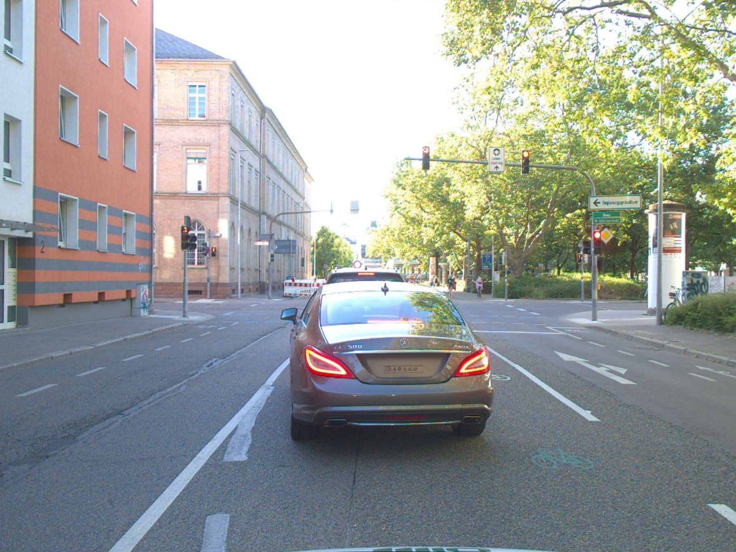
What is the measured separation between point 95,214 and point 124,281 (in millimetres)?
3170

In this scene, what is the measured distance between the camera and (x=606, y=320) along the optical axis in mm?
26176

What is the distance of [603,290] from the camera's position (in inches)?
1894

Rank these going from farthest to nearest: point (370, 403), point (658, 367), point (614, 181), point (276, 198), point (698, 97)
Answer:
point (276, 198) → point (614, 181) → point (698, 97) → point (658, 367) → point (370, 403)

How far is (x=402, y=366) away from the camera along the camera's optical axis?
614 centimetres

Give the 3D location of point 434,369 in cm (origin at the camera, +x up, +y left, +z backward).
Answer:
(-74, -56, -617)

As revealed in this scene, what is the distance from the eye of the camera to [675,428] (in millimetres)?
7555

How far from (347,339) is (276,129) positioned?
58.7 m

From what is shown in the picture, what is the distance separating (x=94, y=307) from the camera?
22.9 metres

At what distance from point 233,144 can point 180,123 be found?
3.47 meters

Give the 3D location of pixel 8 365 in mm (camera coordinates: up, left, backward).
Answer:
(-1436, 6060, -12769)

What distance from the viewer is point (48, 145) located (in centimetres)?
1931

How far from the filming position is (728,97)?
19.0 metres

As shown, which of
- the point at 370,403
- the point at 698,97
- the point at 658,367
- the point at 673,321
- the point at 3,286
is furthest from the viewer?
the point at 673,321

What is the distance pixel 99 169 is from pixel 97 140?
2.84 ft

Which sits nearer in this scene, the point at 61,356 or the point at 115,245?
the point at 61,356

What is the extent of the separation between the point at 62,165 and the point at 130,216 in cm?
624

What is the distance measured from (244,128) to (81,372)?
40.0 meters

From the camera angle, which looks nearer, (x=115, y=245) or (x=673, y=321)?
(x=673, y=321)

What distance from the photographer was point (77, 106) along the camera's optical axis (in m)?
21.2

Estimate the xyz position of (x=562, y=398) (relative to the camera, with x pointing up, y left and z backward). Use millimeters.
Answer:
(-1482, -2465, -9332)

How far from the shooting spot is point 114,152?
23984mm

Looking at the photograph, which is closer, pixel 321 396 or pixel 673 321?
pixel 321 396
